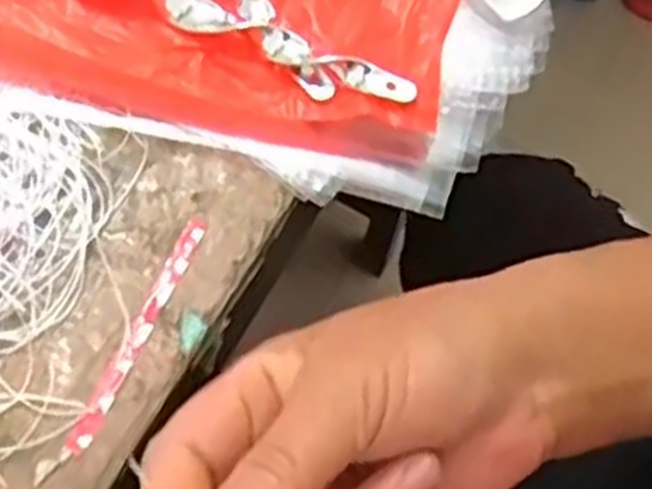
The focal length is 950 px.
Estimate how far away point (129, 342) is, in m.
0.311
